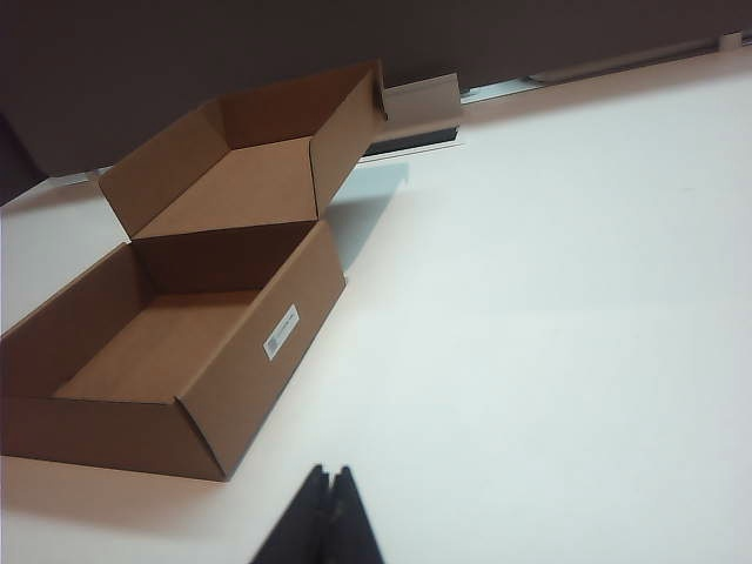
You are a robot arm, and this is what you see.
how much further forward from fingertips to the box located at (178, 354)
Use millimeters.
248
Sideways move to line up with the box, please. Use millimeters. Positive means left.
150
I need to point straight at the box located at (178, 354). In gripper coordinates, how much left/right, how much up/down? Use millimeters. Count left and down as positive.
(150, 176)
